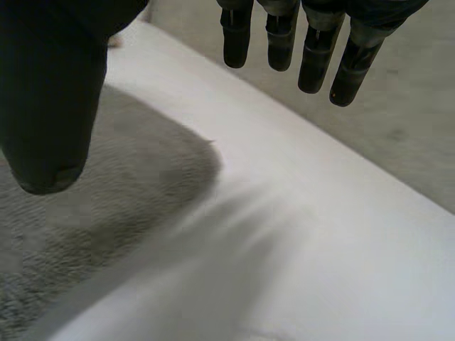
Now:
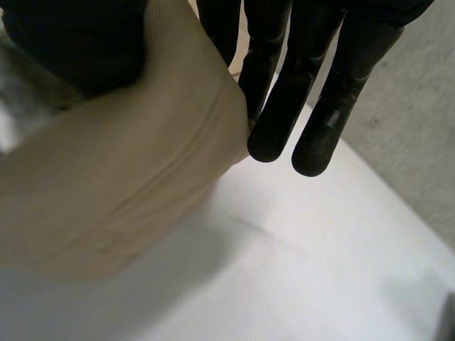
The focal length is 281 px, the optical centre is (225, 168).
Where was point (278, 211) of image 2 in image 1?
[302, 297]
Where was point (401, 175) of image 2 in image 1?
[444, 186]
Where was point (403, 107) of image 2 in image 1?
[426, 112]
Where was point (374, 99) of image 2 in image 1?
[391, 110]
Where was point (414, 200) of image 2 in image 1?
out of view
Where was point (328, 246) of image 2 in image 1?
[375, 328]
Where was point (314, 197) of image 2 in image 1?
[345, 256]
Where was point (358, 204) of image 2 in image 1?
[401, 243]
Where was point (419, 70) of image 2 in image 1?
[435, 69]
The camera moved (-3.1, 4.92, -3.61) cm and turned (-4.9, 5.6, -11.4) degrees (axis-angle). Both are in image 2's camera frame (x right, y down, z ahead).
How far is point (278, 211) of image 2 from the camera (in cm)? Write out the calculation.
In image 1: (302, 297)
Lens distortion: small
Corrected for the turn = (302, 297) rotated by (4.9, -5.6, 11.4) degrees = (248, 276)
Disparity in y = 276 − 211 = 65 px
Pixels from centre = 276 − 168 = 108 px
Depth = (focal length × move down − pixels from centre × move ahead) / disparity = (281 × 4.92 − 108 × (-3.61)) / 65 = (1382.52 − (-389.88)) / 65 = 1772.4 / 65 = 27.3 cm
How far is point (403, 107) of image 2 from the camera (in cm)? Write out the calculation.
In image 1: (426, 112)
Lens distortion: small
Corrected for the turn = (426, 112) rotated by (4.9, -5.6, 11.4) degrees = (399, 128)
Disparity in y = 128 − 107 = 21 px
Pixels from centre = 128 − 168 = -40 px
Depth = (focal length × move down − pixels from centre × move ahead) / disparity = (281 × 4.92 − (-40) × (-3.61)) / 21 = (1382.52 − 144.4) / 21 = 1238.12 / 21 = 59.0 cm
